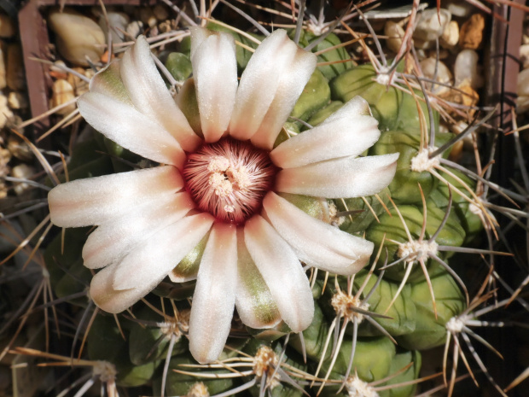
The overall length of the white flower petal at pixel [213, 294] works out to 2.0 centimeters.
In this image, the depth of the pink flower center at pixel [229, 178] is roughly 12.2 centimeters.
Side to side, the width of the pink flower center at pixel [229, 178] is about 1.5 centimeters.
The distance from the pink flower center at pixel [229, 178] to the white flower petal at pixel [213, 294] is 2.0 centimeters.
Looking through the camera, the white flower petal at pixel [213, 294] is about 11.1 centimeters away.
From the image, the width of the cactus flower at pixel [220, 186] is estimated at 5.2 centimeters.
